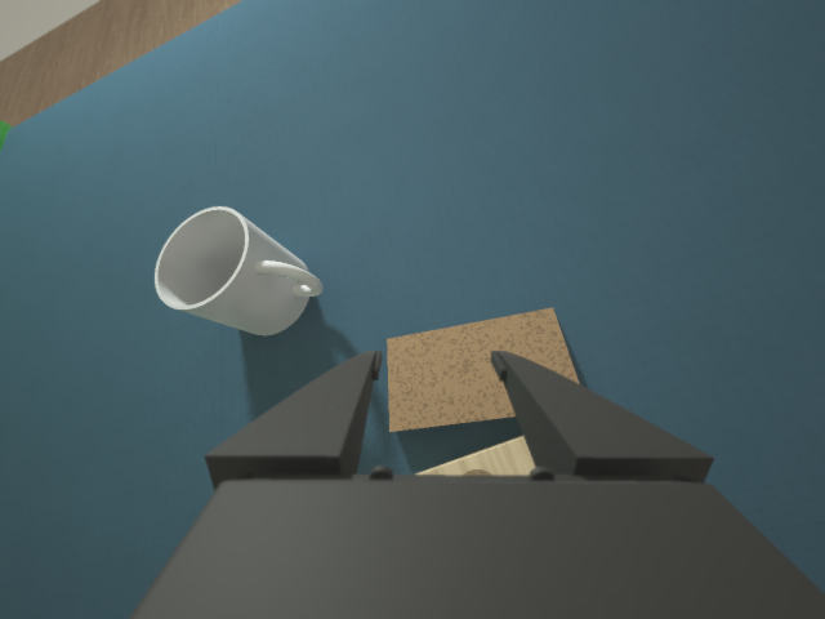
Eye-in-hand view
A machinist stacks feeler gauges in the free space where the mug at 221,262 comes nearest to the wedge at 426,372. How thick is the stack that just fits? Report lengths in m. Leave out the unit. 0.067
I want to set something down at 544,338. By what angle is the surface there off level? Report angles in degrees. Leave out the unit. 11
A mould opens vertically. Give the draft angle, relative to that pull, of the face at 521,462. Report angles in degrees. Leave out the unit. 90
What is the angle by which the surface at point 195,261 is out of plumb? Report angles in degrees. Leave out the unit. 0
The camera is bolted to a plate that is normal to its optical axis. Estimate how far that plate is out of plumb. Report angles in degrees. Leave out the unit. 66
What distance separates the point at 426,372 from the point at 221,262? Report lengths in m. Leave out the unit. 0.218
